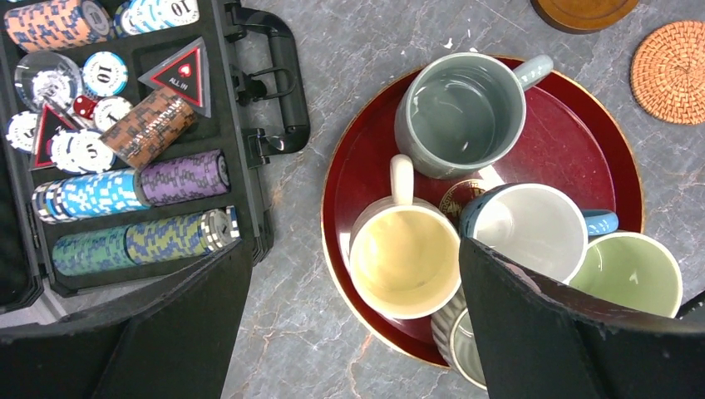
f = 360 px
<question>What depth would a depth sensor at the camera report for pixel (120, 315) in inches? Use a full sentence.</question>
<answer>The camera sees pixel (120, 315) at a depth of 2.9 in.</answer>
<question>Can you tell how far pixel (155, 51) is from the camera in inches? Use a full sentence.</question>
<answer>Pixel (155, 51) lies at roughly 12.9 in from the camera.</answer>
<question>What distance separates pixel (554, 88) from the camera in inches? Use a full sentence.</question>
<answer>From where the picture was taken, pixel (554, 88) is about 13.5 in away.</answer>
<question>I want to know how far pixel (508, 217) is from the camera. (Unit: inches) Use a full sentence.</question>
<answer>From the lens, pixel (508, 217) is about 13.5 in away.</answer>
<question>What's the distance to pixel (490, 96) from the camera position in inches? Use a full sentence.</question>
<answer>The camera is separated from pixel (490, 96) by 12.7 in.</answer>
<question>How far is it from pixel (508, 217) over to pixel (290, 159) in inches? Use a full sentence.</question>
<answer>The Euclidean distance from pixel (508, 217) to pixel (290, 159) measures 8.8 in.</answer>
